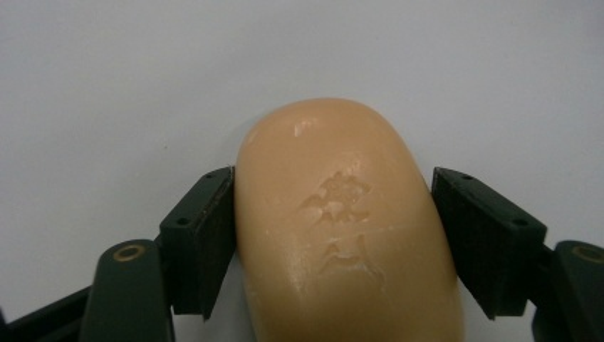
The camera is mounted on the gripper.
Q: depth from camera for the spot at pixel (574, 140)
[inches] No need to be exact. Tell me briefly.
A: Relative to the camera, the spot at pixel (574, 140) sits at a depth of 5 in.
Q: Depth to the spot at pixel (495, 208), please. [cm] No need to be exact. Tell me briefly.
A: The spot at pixel (495, 208) lies at roughly 7 cm from the camera.
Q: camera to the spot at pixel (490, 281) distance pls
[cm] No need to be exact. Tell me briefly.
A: In camera coordinates, the spot at pixel (490, 281) has a depth of 7 cm.
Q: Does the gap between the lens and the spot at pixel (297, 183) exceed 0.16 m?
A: no
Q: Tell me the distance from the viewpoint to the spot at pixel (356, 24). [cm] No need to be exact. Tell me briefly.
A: In camera coordinates, the spot at pixel (356, 24) has a depth of 13 cm.
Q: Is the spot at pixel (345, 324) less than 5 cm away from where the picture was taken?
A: no
